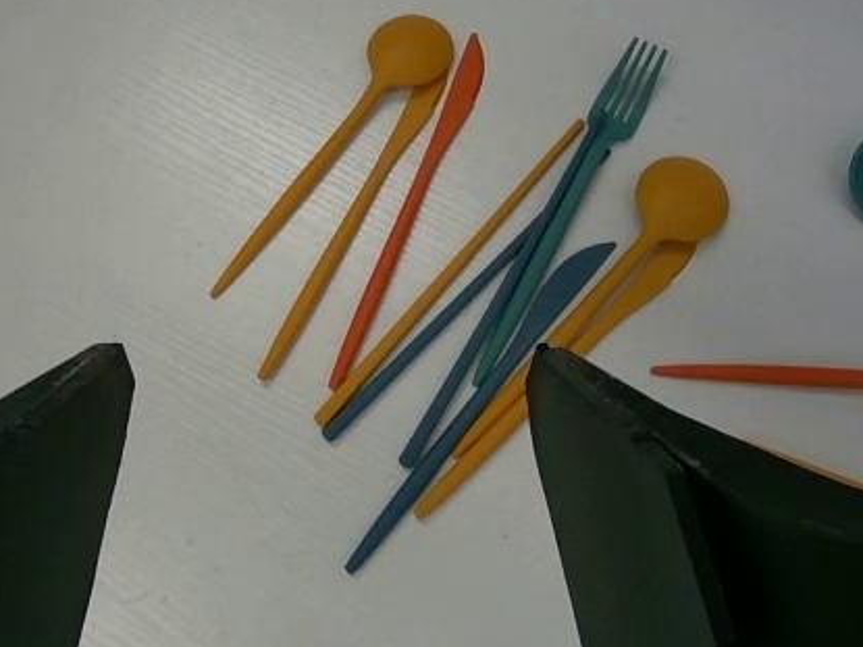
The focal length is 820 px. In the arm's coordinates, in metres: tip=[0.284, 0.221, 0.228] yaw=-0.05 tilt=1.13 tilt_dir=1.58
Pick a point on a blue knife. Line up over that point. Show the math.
Blue knife: at (498, 379)
Spot straight below the gripper: (397, 431)
Gap right in the picture: about 0.045 m
Gap up in the picture: about 0.021 m
Picture right, in the arm's axes = (cos(yaw), sin(yaw)) = (cos(-0.05), sin(-0.05)) = (0.999, -0.050)
Picture up, in the arm's axes = (-sin(yaw), cos(yaw)) = (0.050, 0.999)
Move = gap right * picture right + gap up * picture up = 0.045 * (0.999, -0.050) + 0.021 * (0.050, 0.999) = (0.046, 0.019) m
Goal = tip + move = (0.284, 0.221) + (0.046, 0.019) = (0.330, 0.240) m
Length of the move = sqrt(0.046^2 + 0.019^2) = 0.050 m
Lined up before the move (within 0.02 m)? 0.050 >= 0.02, so no
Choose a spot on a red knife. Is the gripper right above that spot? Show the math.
Red knife: at (446, 127)
Spot straight below the gripper: (397, 431)
Gap right in the picture: about 0.027 m
Gap up in the picture: about 0.143 m
Picture right, in the arm's axes = (cos(yaw), sin(yaw)) = (cos(-0.05), sin(-0.05)) = (0.999, -0.050)
Picture up, in the arm's axes = (-sin(yaw), cos(yaw)) = (0.050, 0.999)
Move = gap right * picture right + gap up * picture up = 0.027 * (0.999, -0.050) + 0.143 * (0.050, 0.999) = (0.034, 0.142) m
Goal = tip + move = (0.284, 0.221) + (0.034, 0.142) = (0.318, 0.363) m
Length of the move = sqrt(0.034^2 + 0.142^2) = 0.146 m
Lined up (within 0.02 m)? 0.146 >= 0.02, so no
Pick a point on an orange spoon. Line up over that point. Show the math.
Orange spoon: at (404, 50)
Spot straight below the gripper: (397, 431)
Gap right in the picture: about 0.008 m
Gap up in the picture: about 0.183 m
Picture right, in the arm's axes = (cos(yaw), sin(yaw)) = (cos(-0.05), sin(-0.05)) = (0.999, -0.050)
Picture up, in the arm's axes = (-sin(yaw), cos(yaw)) = (0.050, 0.999)
Move = gap right * picture right + gap up * picture up = 0.008 * (0.999, -0.050) + 0.183 * (0.050, 0.999) = (0.017, 0.182) m
Goal = tip + move = (0.284, 0.221) + (0.017, 0.182) = (0.301, 0.403) m
Length of the move = sqrt(0.017^2 + 0.182^2) = 0.183 m
Lined up before the move (within 0.02 m)? 0.183 >= 0.02, so no
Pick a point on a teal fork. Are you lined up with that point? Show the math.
Teal fork: at (612, 96)
Spot straight below the gripper: (397, 431)
Gap right in the picture: about 0.106 m
Gap up in the picture: about 0.155 m
Picture right, in the arm's axes = (cos(yaw), sin(yaw)) = (cos(-0.05), sin(-0.05)) = (0.999, -0.050)
Picture up, in the arm's axes = (-sin(yaw), cos(yaw)) = (0.050, 0.999)
Move = gap right * picture right + gap up * picture up = 0.106 * (0.999, -0.050) + 0.155 * (0.050, 0.999) = (0.114, 0.150) m
Goal = tip + move = (0.284, 0.221) + (0.114, 0.150) = (0.398, 0.371) m
Length of the move = sqrt(0.114^2 + 0.150^2) = 0.188 m
Lined up (within 0.02 m)? 0.188 >= 0.02, so no
